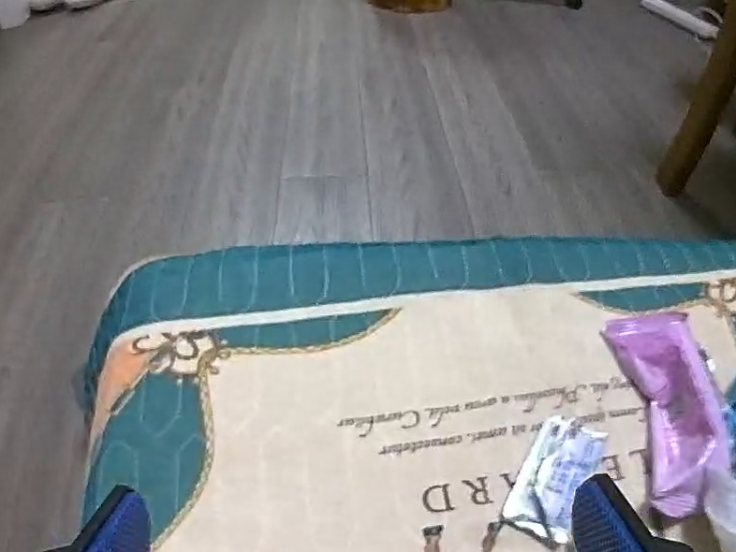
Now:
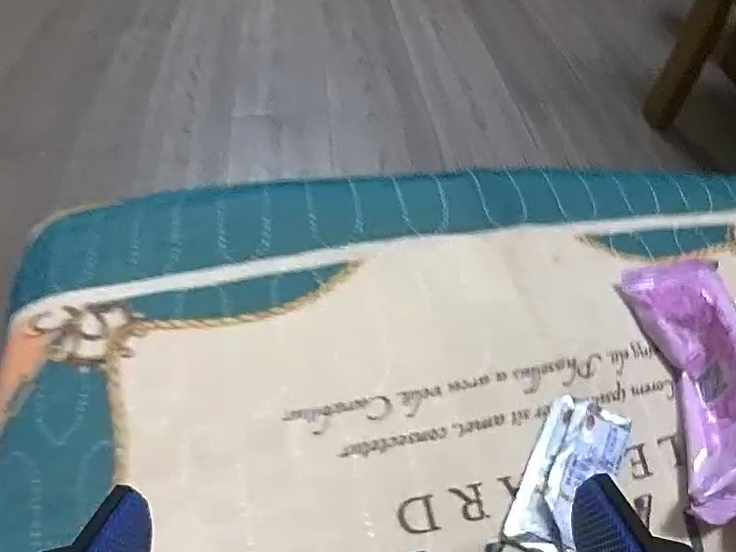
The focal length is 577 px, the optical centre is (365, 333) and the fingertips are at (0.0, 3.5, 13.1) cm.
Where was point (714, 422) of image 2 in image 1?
[675, 438]
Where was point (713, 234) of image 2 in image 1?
[688, 291]
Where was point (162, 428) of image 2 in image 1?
[242, 428]
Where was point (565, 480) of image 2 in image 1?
[551, 476]
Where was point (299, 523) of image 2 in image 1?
[346, 502]
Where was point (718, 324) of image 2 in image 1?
[681, 362]
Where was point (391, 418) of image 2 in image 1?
[419, 427]
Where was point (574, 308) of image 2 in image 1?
[566, 349]
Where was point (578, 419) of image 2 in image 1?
[563, 432]
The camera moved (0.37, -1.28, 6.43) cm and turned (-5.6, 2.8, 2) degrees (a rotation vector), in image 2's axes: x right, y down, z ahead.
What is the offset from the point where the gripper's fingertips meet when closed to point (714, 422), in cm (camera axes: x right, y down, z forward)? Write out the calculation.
Same point in image 1: (675, 438)
Lens distortion: too large to triangulate
Depth ~ 18.8 cm
Right of the camera ~ 13.3 cm
Down from the camera ~ 3.4 cm
From the fingertips = (right, down, depth) - fingertips = (13.3, 3.4, 18.8) - (0.0, 3.5, 13.1) = (13.3, -0.1, 5.7) cm
Between the fingers? no
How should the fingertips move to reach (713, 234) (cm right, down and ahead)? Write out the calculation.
Same point in image 1: (688, 291)
Lens distortion: too large to triangulate
Depth ~ 25.0 cm
Right of the camera ~ 17.6 cm
Down from the camera ~ -5.0 cm
From the fingertips = (right, down, depth) - fingertips = (17.6, -5.0, 25.0) - (0.0, 3.5, 13.1) = (17.6, -8.5, 11.9) cm
Between the fingers? no
